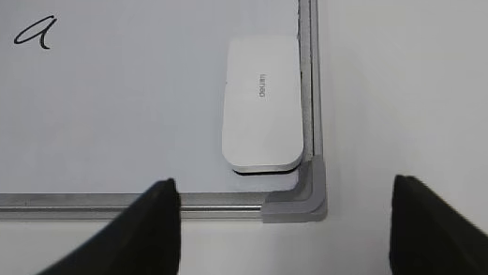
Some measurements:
**Question:** Gripper pointing at the eraser with under 3 centimetres of offset from its axis? Return a boolean.
**Answer:** False

**Question:** By how much should the gripper move forward to bring its tips level with the eraser in centimeters?
**Answer:** 24.4 centimetres

